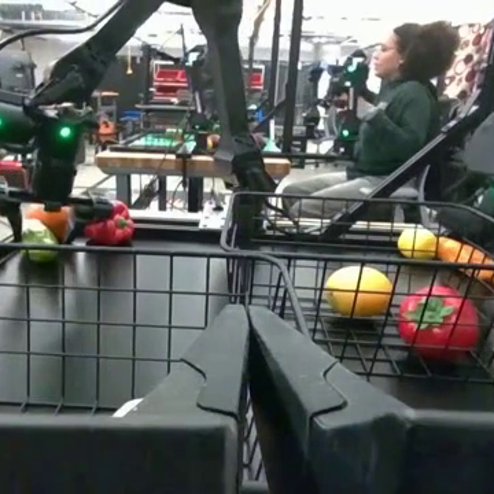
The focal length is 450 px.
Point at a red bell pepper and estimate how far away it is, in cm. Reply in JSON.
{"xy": [437, 314], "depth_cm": 42.3}
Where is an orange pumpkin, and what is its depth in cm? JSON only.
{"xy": [52, 218], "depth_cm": 66.8}
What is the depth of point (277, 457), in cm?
7.8
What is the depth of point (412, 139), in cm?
208.5
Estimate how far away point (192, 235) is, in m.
0.775
